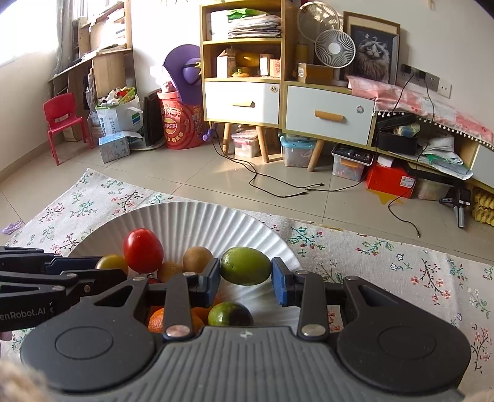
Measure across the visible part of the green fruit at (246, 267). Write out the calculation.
Physical size ≈ 2.2 cm
Opposite edges: (246, 247), (246, 285)
Size in the image = 285 − 247 = 38 px
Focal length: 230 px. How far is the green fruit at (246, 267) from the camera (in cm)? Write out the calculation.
Distance from the camera = focal length × physical size ÷ size in the image = 230 × 2.2 ÷ 38 = 13.3 cm
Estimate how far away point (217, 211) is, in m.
0.213
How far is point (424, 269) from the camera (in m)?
0.189
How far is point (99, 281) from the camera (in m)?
0.122
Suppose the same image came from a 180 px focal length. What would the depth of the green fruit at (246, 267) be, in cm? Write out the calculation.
Distance from the camera = focal length × physical size ÷ size in the image = 180 × 2.2 ÷ 38 = 10.4 cm
